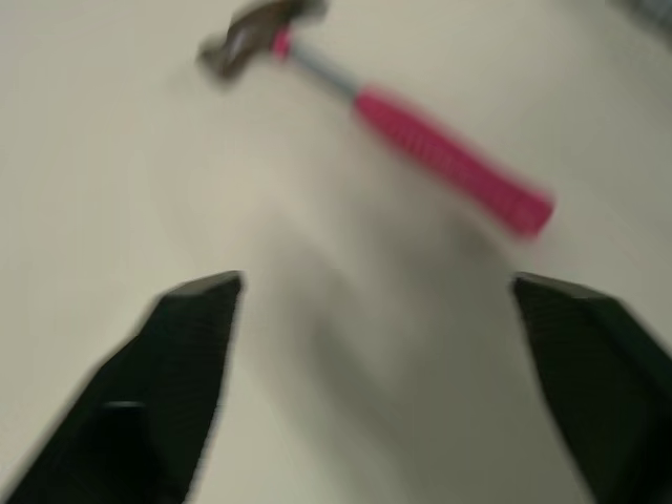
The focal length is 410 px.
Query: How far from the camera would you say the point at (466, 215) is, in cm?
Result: 18.1 centimeters
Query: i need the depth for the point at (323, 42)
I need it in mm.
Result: 211 millimeters
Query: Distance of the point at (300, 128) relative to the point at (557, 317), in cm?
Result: 14.8 centimeters
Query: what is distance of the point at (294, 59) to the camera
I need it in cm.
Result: 20.8 centimeters
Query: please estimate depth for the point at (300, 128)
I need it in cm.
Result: 19.5 centimeters
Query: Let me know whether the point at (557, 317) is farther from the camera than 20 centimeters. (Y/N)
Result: N
